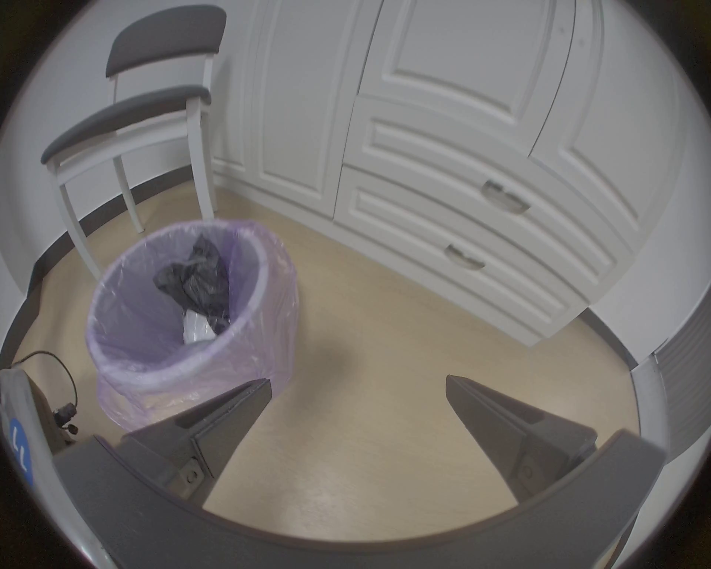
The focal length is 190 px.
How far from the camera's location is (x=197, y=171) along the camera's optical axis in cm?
27.5

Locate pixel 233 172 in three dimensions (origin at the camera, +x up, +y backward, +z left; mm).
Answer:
(495, -678, 533)

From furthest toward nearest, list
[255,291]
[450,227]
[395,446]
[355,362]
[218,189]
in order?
[218,189] → [450,227] → [355,362] → [395,446] → [255,291]

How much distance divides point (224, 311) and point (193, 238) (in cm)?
11.5

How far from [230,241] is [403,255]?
457 millimetres

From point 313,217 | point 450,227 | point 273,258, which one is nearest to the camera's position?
point 273,258

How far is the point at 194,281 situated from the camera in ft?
0.70

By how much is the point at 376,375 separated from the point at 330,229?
0.48m

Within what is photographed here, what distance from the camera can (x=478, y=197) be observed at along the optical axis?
35.7 cm

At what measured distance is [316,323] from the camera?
1.417ft

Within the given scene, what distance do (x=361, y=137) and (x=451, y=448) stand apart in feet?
2.36

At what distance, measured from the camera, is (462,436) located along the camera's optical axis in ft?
1.00

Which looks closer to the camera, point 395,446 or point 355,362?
point 395,446

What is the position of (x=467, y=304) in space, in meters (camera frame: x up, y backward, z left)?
(-0.059, -0.540, -0.349)

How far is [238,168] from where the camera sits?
652 mm

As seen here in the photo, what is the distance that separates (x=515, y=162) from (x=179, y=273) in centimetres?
63.1

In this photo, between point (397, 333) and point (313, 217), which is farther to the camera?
point (313, 217)

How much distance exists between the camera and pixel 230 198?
0.73m

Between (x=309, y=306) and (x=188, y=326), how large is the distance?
0.27 metres

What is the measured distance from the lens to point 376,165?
1.407 ft

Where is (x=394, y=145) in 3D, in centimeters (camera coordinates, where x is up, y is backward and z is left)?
(32.1, -37.9, -9.0)

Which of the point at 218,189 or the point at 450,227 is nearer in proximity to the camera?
the point at 450,227

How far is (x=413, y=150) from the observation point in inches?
14.46
